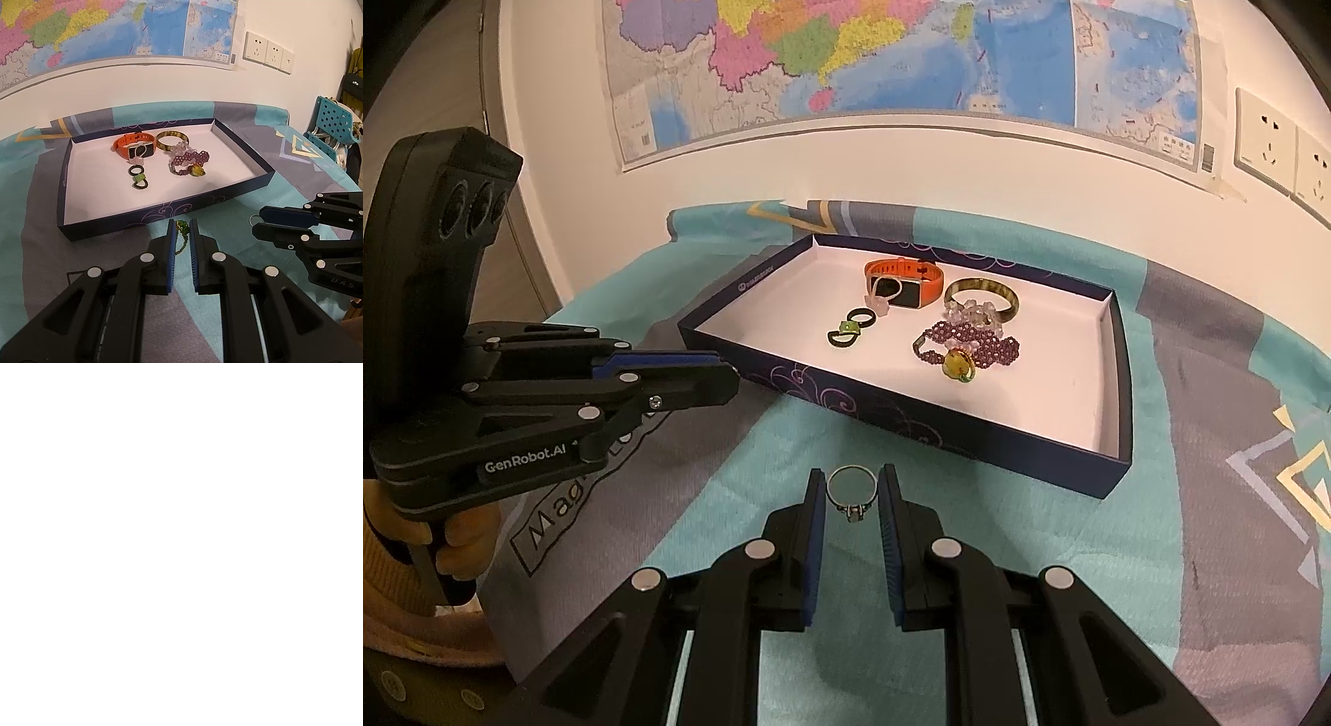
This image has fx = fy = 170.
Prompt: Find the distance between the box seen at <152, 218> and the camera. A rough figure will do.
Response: Roughly 186 mm.

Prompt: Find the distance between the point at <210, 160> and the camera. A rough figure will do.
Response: Roughly 288 mm.

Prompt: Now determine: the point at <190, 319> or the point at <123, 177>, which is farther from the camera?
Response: The point at <123, 177>.

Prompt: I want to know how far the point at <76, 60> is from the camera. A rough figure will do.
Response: Roughly 227 mm.

